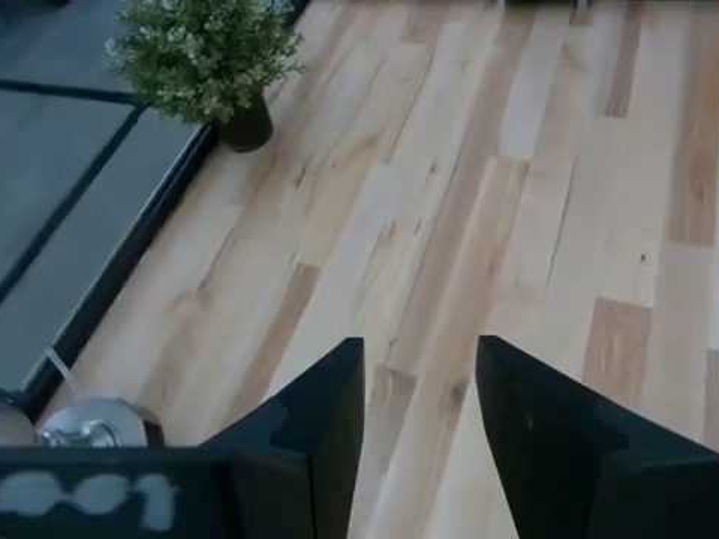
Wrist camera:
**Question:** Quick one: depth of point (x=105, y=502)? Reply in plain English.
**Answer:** Somewhere near 1.4 inches.

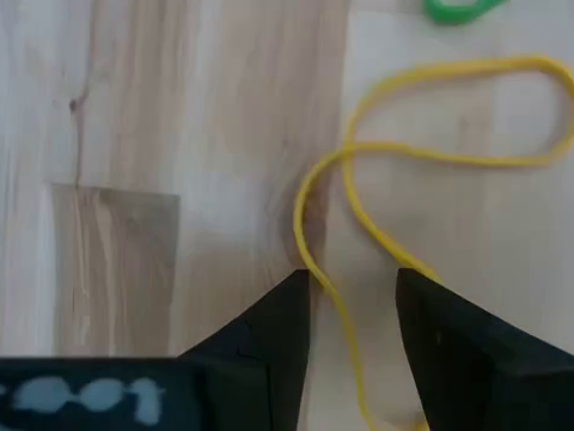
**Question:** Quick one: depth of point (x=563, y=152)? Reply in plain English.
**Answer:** Somewhere near 4.1 inches.

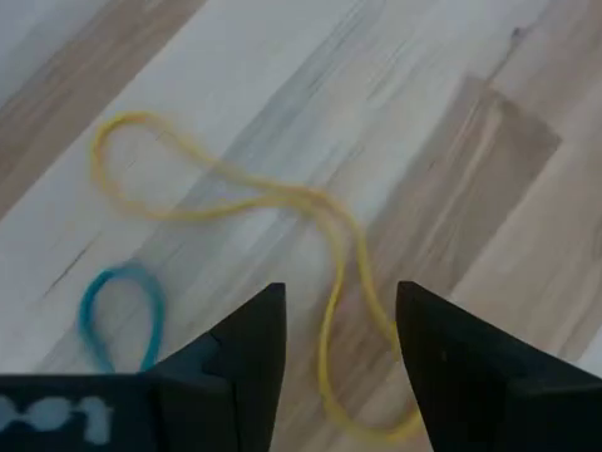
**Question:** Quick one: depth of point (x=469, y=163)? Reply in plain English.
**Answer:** Somewhere near 5.4 inches.

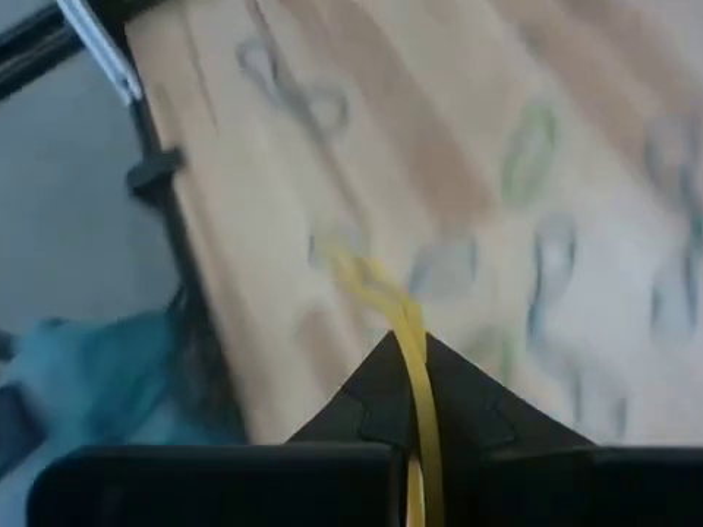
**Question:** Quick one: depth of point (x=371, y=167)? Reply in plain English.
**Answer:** Somewhere near 15.1 inches.

